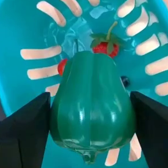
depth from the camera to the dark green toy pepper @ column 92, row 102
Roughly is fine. Around 0.09 metres
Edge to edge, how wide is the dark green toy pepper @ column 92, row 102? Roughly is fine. Around 0.04 metres
